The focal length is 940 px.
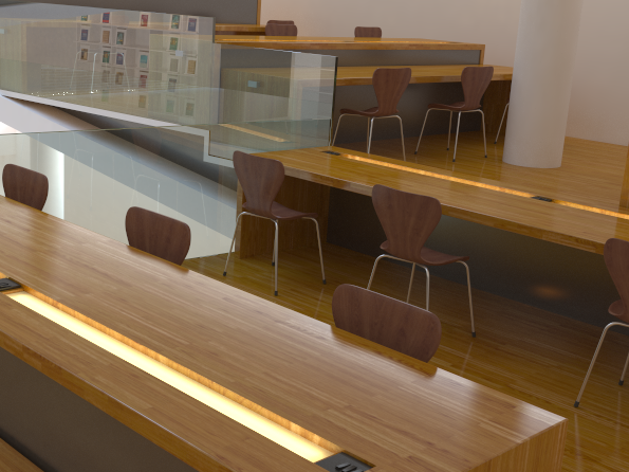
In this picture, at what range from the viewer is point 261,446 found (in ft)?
6.25

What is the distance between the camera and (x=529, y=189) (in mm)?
4818

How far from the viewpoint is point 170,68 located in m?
6.69

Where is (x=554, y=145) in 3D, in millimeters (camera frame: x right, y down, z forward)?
(1748, -659, 6920)

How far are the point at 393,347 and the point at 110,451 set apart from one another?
0.86 m

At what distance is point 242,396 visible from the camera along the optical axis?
2133 mm

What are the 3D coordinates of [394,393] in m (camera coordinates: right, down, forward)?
(0.19, 0.37, 2.21)

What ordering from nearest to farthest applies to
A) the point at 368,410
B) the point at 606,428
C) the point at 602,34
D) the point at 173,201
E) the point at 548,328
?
the point at 368,410
the point at 606,428
the point at 548,328
the point at 173,201
the point at 602,34

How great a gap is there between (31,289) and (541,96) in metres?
4.87

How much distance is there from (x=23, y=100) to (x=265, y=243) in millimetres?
3688

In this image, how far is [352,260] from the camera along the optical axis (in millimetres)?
5545

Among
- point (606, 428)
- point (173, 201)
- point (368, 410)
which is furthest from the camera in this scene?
point (173, 201)

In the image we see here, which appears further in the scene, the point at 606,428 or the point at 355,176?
the point at 355,176

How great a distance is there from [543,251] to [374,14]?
5914mm

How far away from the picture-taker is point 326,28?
1071cm

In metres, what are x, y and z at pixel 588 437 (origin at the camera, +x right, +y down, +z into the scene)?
(1.00, 0.73, 3.45)

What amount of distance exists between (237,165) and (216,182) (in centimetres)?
47

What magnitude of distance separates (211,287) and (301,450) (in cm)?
104

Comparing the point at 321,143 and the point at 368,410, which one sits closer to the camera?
the point at 368,410

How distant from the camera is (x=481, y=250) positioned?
511 cm

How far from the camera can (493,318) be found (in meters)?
4.70

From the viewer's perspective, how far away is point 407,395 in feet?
7.23

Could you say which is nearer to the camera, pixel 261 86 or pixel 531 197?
pixel 531 197
